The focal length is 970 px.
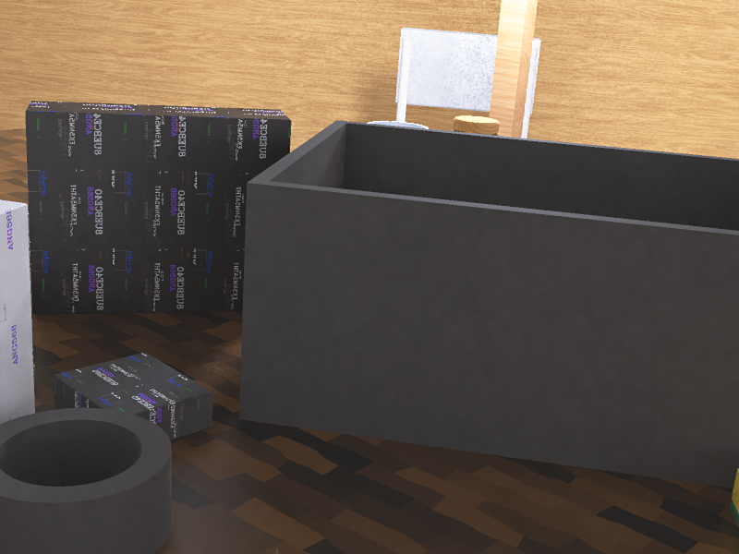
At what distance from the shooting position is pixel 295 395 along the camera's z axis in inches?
26.52

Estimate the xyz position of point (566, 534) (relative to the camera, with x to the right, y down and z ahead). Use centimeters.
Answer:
(11.6, 15.2, 57.4)

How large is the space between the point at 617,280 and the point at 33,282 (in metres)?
0.501

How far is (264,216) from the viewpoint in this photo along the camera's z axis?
0.639 m

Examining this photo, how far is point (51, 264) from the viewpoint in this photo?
840 millimetres

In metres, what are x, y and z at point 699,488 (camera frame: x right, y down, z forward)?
(0.216, 0.139, 0.638)

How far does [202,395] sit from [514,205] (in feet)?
1.236

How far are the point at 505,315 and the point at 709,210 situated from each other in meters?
0.336

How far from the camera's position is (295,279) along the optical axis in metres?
0.649

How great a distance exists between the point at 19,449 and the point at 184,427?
0.421 ft

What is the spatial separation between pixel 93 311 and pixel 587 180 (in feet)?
1.503

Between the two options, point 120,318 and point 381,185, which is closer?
point 120,318

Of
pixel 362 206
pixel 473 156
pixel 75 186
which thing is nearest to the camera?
pixel 362 206

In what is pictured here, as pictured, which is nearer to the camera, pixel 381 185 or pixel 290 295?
pixel 290 295

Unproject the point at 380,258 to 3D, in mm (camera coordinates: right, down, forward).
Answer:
(7, -12, 635)

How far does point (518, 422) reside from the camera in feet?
2.139

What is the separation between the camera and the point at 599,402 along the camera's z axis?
63.9 centimetres

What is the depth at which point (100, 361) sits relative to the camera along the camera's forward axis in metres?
0.765

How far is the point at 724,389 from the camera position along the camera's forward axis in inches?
24.50

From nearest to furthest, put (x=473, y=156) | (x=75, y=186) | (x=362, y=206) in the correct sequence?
(x=362, y=206) → (x=75, y=186) → (x=473, y=156)

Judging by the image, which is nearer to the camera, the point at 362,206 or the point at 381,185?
the point at 362,206

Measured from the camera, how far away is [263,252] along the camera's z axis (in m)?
0.647

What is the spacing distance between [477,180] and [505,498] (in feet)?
1.215
